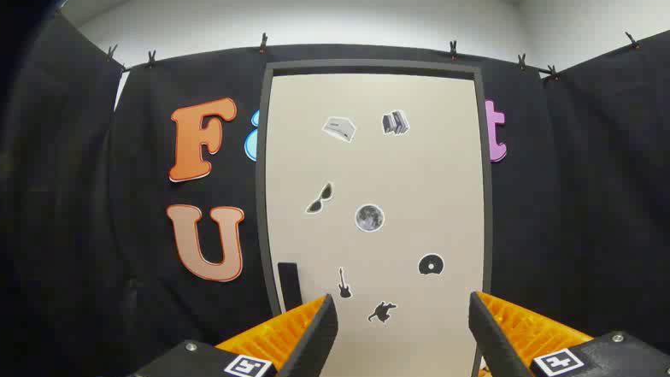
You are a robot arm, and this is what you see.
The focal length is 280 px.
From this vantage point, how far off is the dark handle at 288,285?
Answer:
roughly 36.7 centimeters
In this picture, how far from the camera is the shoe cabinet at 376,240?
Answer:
roughly 38.5 centimeters
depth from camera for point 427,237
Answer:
roughly 38.0 centimeters
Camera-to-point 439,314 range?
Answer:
roughly 37.9 centimeters
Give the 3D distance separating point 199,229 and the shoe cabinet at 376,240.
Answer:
roughly 62.9 centimeters
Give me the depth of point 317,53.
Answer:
roughly 85.5 centimeters
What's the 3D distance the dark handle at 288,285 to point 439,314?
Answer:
roughly 23.7 centimeters
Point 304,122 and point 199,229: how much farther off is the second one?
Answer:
roughly 39.1 centimeters
